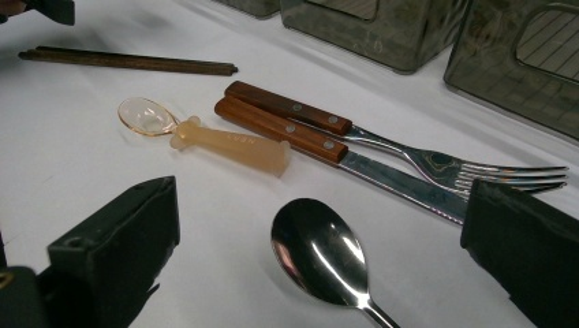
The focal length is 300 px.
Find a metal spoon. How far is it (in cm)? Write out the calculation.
Location: (321, 252)
Edges: (313, 294), (361, 246)
Size in pixels = √((361 − 313)² + (294 − 246)²) = 68 px
True size ≈ 3.0 cm
Distance = focal length × true size ÷ size in pixels = 300 × 3.0 ÷ 68 = 13.2 cm
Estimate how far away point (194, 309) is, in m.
0.129
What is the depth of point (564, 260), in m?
0.061
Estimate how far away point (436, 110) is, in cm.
19.1
